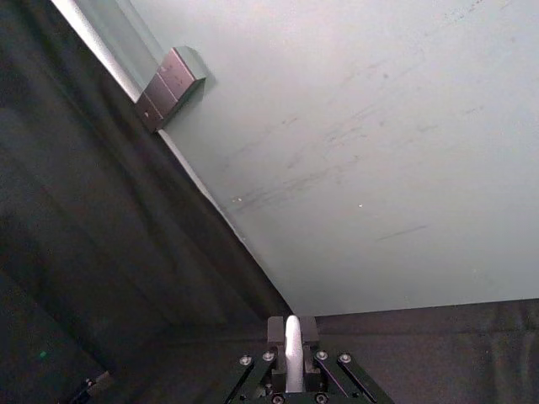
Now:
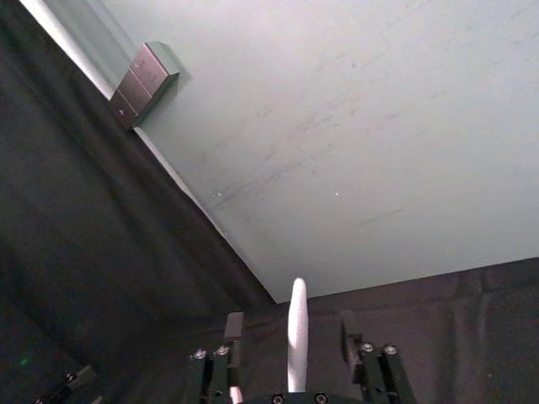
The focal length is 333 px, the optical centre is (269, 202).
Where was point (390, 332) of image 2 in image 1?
[419, 362]
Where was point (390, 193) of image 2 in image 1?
[417, 207]
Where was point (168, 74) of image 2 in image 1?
[194, 79]
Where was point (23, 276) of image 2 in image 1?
[45, 273]
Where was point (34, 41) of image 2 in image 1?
[66, 43]
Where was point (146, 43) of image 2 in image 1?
[175, 48]
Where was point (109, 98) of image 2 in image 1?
[135, 101]
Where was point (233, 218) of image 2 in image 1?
[253, 224]
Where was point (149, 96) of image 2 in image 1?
[175, 100]
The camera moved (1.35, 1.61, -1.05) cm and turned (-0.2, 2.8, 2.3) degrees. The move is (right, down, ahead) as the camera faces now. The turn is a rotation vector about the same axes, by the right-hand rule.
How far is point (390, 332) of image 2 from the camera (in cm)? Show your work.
In image 1: (419, 362)
Lens distortion: small
Without the rotation = (419, 362) rotated by (0.2, -2.8, -2.3) degrees = (406, 352)
Shift in y = 352 - 332 = 20 px
Pixels from centre = 352 - 202 = 150 px
Depth = (focal length * move down - pixels from centre * move ahead) / shift = (333 * 1.61 - 150 * (-1.05)) / 20 = (536.13 - (-157.5)) / 20 = 693.63 / 20 = 34.7 cm
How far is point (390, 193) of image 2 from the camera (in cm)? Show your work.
In image 1: (417, 207)
Lens distortion: small
Without the rotation = (417, 207) rotated by (0.2, -2.8, -2.3) degrees = (398, 200)
Shift in x = 398 - 390 = 8 px, too small to triangulate
Estimated depth ~ 69.2 cm
